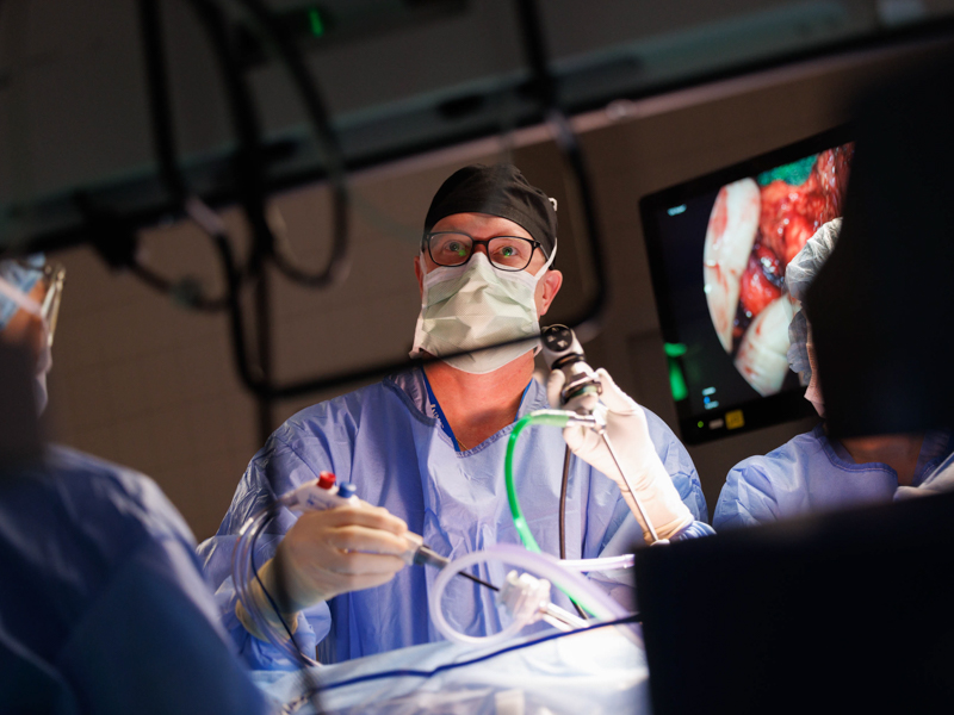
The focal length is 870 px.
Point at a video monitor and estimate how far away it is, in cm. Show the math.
Location: (739, 280)
Opposite edges: (699, 442), (773, 151)
Size in pixels = sqrt((773 - 699)^2 + (442 - 151)^2) = 300 px
Physical size: about 39.8 cm
Distance from the camera = focal length * physical size / size in pixels = 870 * 39.8 / 300 = 115.4 cm
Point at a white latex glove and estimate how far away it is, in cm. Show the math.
Location: (627, 454)
Opposite edges: (561, 371), (679, 530)
Size in pixels = sqrt((679 - 561)^2 + (530 - 371)^2) = 198 px
Physical size: about 24.7 cm
Distance from the camera = focal length * physical size / size in pixels = 870 * 24.7 / 198 = 108.5 cm
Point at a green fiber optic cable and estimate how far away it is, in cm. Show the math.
Location: (510, 486)
Opposite edges: (527, 415), (572, 601)
Size in pixels = sqrt((572 - 527)^2 + (601 - 415)^2) = 191 px
Physical size: about 19.5 cm
Distance from the camera = focal length * physical size / size in pixels = 870 * 19.5 / 191 = 88.8 cm
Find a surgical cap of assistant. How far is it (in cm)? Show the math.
Location: (800, 288)
Opposite edges: (799, 380), (824, 224)
Size in pixels = sqrt((824 - 799)^2 + (380 - 224)^2) = 158 px
Physical size: about 21.8 cm
Distance from the camera = focal length * physical size / size in pixels = 870 * 21.8 / 158 = 120.0 cm
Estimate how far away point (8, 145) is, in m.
0.67
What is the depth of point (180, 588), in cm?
68.9
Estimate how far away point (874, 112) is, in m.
0.64
